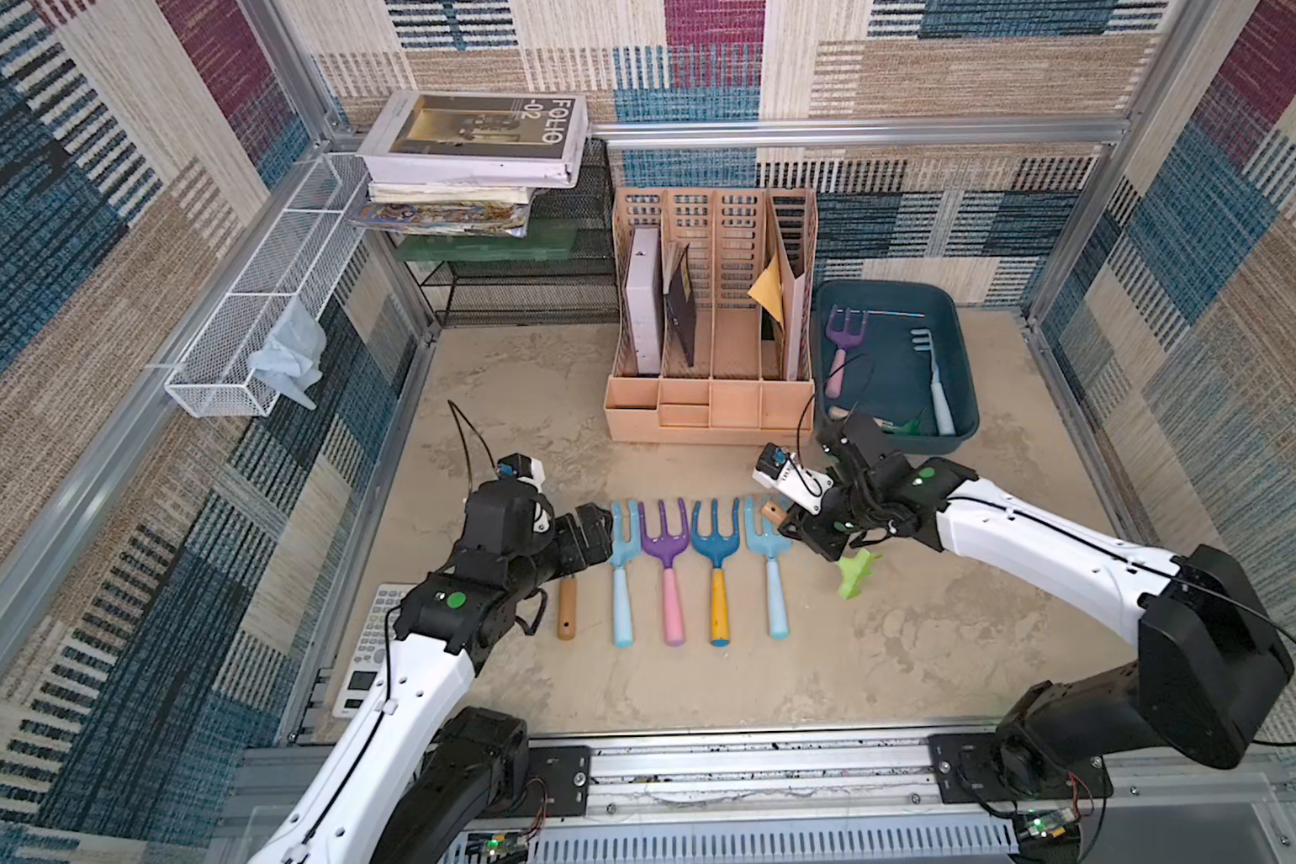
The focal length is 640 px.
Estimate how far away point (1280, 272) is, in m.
0.739
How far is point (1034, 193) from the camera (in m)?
1.082
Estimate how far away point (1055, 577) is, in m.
0.510
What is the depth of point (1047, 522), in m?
0.530
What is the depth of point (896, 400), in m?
1.101
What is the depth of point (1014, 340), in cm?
122.1
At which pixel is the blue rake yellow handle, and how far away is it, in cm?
(716, 548), 93.6 cm
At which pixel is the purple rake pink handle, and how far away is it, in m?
(669, 548), 0.933 m
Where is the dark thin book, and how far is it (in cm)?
(680, 294), 113.0 cm
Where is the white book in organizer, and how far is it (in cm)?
(644, 285), 98.6 cm
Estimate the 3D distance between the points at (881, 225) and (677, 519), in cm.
62.4
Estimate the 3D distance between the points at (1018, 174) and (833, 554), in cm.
72.2
